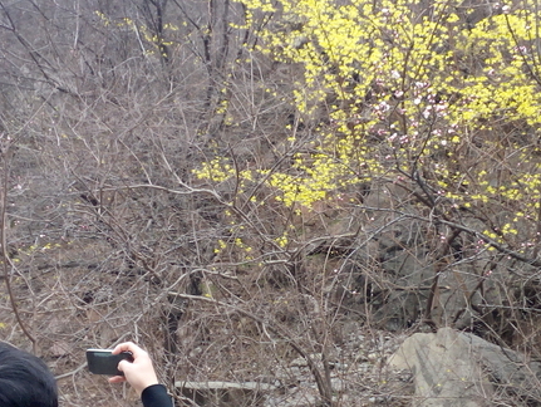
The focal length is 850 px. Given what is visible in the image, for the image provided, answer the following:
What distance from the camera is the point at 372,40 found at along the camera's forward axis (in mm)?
7250

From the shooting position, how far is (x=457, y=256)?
23.2ft

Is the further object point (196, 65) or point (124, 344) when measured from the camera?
point (196, 65)

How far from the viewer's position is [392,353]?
19.7 ft

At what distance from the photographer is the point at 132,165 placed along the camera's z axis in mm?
7259

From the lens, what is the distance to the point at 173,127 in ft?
25.0

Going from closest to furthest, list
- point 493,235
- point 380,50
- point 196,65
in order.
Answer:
point 493,235, point 380,50, point 196,65

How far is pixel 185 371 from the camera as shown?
531 centimetres

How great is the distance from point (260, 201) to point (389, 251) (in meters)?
1.72

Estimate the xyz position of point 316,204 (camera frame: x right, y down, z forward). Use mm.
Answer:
(393, 5, 7126)

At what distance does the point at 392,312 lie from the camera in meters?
7.17

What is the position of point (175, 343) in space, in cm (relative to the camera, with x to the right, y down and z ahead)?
(-62, 91, 551)

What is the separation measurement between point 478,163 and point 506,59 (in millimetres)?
1046

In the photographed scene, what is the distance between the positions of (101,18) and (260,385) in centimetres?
755

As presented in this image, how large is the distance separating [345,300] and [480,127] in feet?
5.91

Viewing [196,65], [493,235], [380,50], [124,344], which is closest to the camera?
[124,344]

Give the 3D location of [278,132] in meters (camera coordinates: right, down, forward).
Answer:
(0.07, -0.67, 7.99)

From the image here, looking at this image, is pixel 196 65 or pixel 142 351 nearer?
pixel 142 351

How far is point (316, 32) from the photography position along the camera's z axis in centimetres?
775

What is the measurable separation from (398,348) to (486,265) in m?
0.90

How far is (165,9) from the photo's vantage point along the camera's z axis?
450 inches

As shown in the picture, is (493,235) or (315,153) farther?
(315,153)

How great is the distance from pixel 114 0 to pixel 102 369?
1133cm
